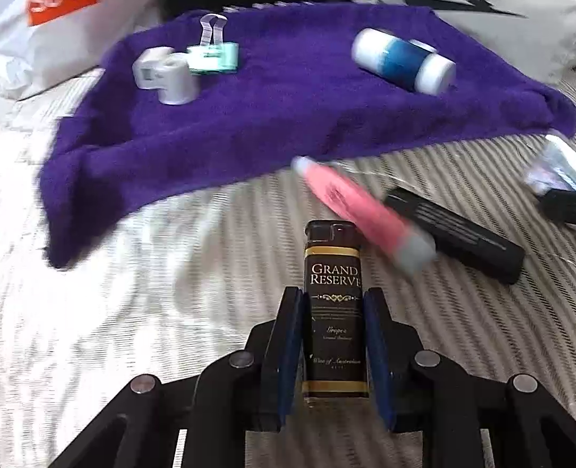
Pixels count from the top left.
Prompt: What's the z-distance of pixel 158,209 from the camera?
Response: 17.0 cm

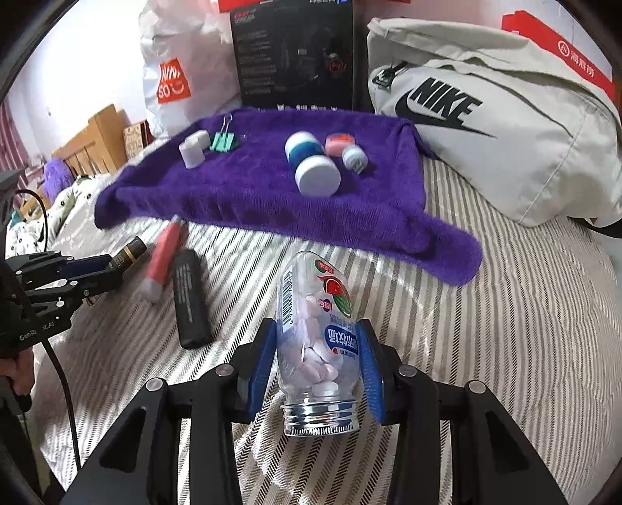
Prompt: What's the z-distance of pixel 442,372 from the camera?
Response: 11.1 cm

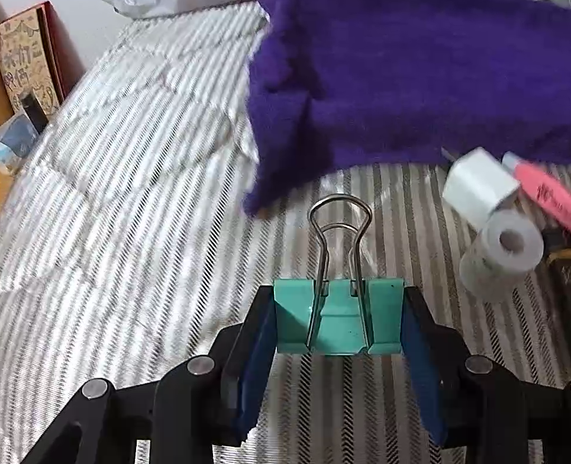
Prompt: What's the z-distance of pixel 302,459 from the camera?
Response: 11.6 cm

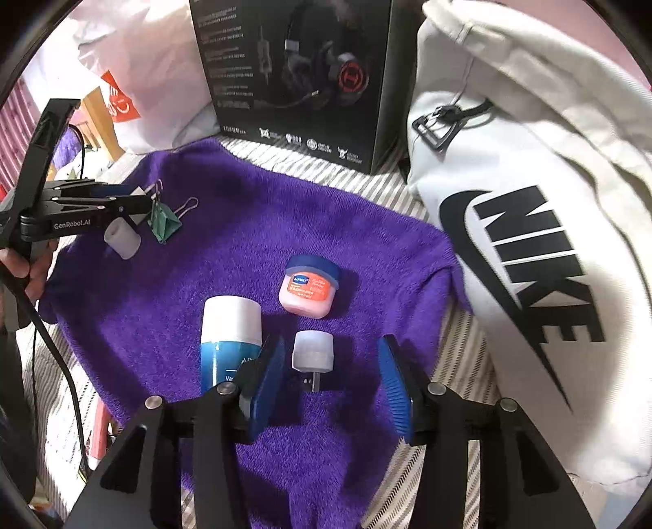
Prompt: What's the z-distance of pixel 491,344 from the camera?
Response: 13.0 cm

